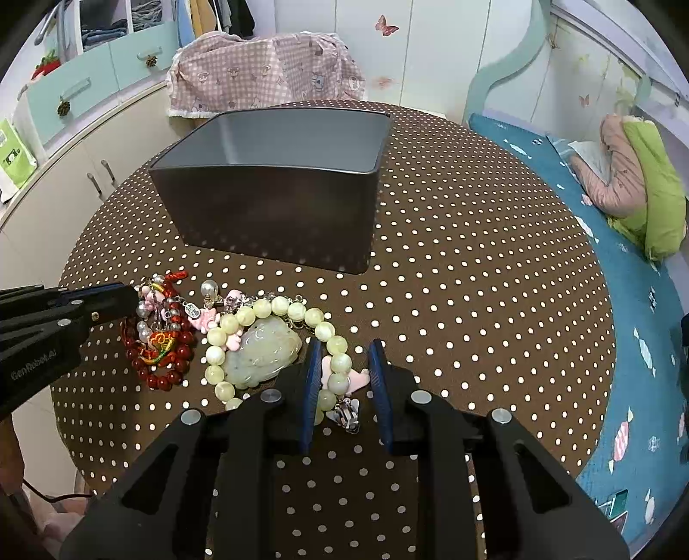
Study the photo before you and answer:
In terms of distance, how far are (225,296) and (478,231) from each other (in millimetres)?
186

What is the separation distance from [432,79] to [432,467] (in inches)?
63.82

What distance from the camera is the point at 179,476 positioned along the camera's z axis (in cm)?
4.0

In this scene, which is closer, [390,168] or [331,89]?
[390,168]

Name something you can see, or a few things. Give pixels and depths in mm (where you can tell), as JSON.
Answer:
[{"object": "dark grey box", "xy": [276, 194], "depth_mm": 123}, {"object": "pale green bead bracelet", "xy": [325, 331]}, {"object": "red bead bracelet", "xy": [159, 358]}, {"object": "pink checked cover", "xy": [267, 73], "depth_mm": 653}, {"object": "blue bed", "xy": [637, 302]}]

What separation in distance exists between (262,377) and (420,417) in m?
0.078

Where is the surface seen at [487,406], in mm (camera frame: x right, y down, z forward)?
(74, 64, 111)

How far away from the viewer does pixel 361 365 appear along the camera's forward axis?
0.128 metres

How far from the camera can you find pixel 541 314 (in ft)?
0.466

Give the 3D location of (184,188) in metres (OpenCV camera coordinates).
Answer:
(-0.094, -0.054, 0.130)

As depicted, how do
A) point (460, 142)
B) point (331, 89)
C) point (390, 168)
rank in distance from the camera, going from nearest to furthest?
point (390, 168) < point (460, 142) < point (331, 89)

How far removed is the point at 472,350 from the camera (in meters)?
0.131

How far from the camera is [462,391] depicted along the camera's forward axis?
0.117m

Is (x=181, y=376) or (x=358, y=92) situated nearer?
(x=181, y=376)

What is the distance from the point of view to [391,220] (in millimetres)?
191

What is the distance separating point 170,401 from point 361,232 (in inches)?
5.43

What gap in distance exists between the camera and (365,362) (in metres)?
0.128

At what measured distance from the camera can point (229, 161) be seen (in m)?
0.116
